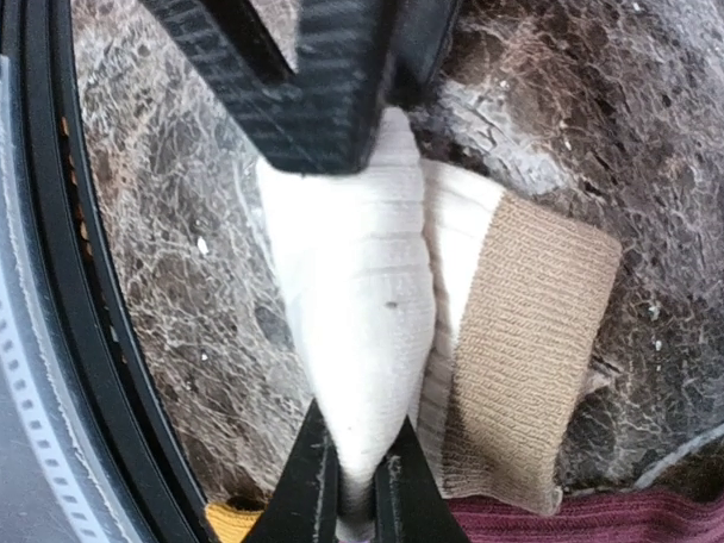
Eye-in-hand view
Operator: Estimate the camera's range to the point at (255,207).
(A) 6 cm
(B) 4 cm
(C) 11 cm
(D) 2 cm
Robot: C
Operator: Camera-to-point at (540,2) range?
(A) 13 cm
(B) 8 cm
Robot: B
Operator: Say which is more distant from the camera: the point at (528,525) or the point at (375,374).
(A) the point at (528,525)
(B) the point at (375,374)
Robot: A
Operator: Depth to the point at (469,532), please.
(A) 6 cm
(B) 14 cm
(C) 9 cm
Robot: C
Operator: Tell me the distance from the viewpoint to the point at (454,255).
(A) 4 cm
(B) 8 cm
Robot: B
